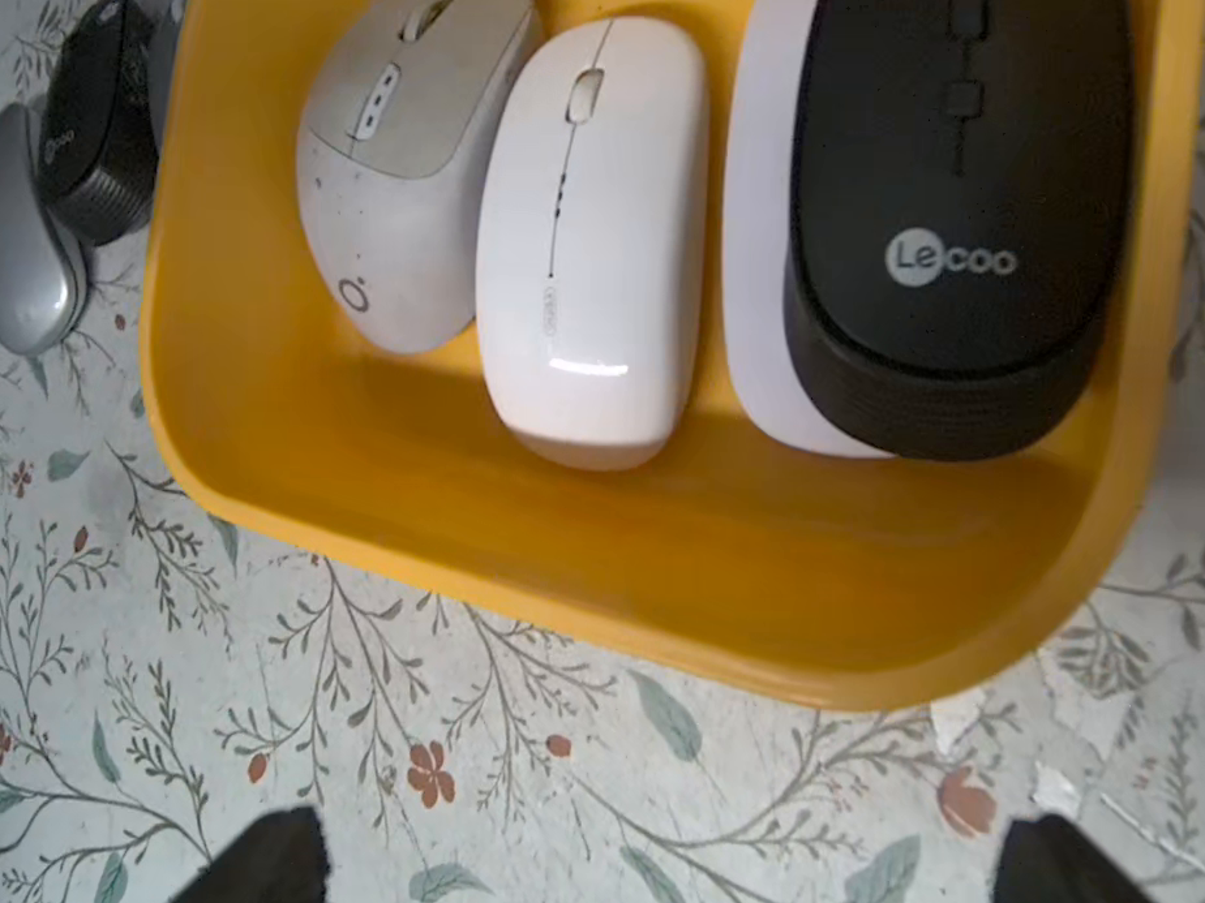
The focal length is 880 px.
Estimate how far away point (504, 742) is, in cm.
25.2
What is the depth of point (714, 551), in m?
0.208
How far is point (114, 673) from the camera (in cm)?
34.3
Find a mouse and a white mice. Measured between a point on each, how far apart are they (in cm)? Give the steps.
Mouse: at (407, 95), depth ≈ 23.9 cm
White mice: at (597, 160), depth ≈ 21.5 cm
Difference in the image plane ≈ 5.8 cm
Depth difference = 23.9 − 21.5 = 2.4 cm
Distance = √(difference in the image plane² + depth difference²) = √(5.8² + 2.4²) = 6.3 cm
